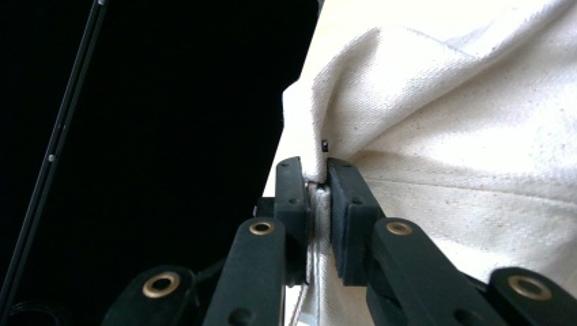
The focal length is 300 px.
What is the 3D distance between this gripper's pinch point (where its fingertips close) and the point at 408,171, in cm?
8.3

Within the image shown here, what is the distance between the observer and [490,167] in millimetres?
150

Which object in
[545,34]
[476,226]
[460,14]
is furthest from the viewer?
[460,14]

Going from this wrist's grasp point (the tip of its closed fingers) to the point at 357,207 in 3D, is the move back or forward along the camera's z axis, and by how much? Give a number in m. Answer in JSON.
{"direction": "back", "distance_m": 0.034}

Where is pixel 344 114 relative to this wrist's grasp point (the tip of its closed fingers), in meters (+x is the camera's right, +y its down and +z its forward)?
(0.019, -0.030, 0.030)

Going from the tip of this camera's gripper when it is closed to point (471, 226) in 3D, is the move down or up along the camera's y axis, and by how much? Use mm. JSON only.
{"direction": "down", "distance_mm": 28}

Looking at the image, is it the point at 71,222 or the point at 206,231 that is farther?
the point at 206,231

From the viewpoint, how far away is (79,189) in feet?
3.23

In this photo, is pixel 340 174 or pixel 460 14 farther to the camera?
pixel 460 14

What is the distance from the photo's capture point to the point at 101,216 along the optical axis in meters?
1.03

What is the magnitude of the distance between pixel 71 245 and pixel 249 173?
0.67 m

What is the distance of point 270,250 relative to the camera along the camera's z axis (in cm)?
6.6

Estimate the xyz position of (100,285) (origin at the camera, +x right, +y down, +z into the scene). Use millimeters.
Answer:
(-693, 455, 1081)

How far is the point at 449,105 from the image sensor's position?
0.16 m

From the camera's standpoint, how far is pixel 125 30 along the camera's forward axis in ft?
3.13

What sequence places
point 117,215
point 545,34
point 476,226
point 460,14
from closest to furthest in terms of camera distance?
point 545,34 < point 476,226 < point 460,14 < point 117,215

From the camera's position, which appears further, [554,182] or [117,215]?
[117,215]

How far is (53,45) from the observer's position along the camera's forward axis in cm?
89.7

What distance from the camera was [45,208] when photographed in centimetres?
95.5

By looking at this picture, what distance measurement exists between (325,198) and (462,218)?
0.11m

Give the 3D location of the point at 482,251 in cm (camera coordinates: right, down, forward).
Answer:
(10.5, 4.8, 15.9)

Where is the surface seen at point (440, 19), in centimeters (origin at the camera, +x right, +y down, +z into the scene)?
(22.2, -20.9, 42.8)

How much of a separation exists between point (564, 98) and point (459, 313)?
0.14 meters

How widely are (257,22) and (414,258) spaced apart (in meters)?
1.18

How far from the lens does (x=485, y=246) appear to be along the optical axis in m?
0.16

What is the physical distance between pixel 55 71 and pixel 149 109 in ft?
0.93

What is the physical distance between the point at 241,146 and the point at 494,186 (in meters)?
1.07
